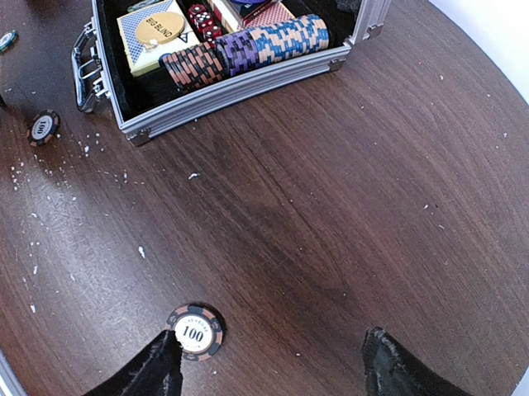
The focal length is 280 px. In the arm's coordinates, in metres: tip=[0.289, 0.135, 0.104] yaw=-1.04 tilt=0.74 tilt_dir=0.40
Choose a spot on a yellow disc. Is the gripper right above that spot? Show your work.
Yellow disc: at (162, 26)
Spot straight below the gripper: (256, 318)
Offset right in the image ≈ -0.089 m
Offset up in the image ≈ 0.238 m
Image right, in the arm's axes = (cos(yaw), sin(yaw)) = (cos(-1.04), sin(-1.04)) = (0.506, -0.862)
Image up, in the arm's axes = (-sin(yaw), cos(yaw)) = (0.862, 0.506)
Move = offset right · image right + offset up · image up = -0.089 · (0.506, -0.862) + 0.238 · (0.862, 0.506) = (0.160, 0.197) m
Target = tip + move = (0.289, 0.135) + (0.160, 0.197) = (0.449, 0.332) m
Length of the move = √(0.160² + 0.197²) = 0.254 m
Lined up (within 0.02 m)? 0.254 ≥ 0.02, so no
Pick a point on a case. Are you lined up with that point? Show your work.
Case: at (136, 113)
Spot straight below the gripper: (256, 318)
Offset right in the image ≈ -0.091 m
Offset up in the image ≈ 0.141 m
Image right, in the arm's axes = (cos(yaw), sin(yaw)) = (cos(-1.04), sin(-1.04)) = (0.506, -0.862)
Image up, in the arm's axes = (-sin(yaw), cos(yaw)) = (0.862, 0.506)
Move = offset right · image right + offset up · image up = -0.091 · (0.506, -0.862) + 0.141 · (0.862, 0.506) = (0.075, 0.150) m
Target = tip + move = (0.289, 0.135) + (0.075, 0.150) = (0.364, 0.285) m
Length of the move = √(0.075² + 0.150²) = 0.168 m
Lined up (within 0.02 m)? 0.168 ≥ 0.02, so no
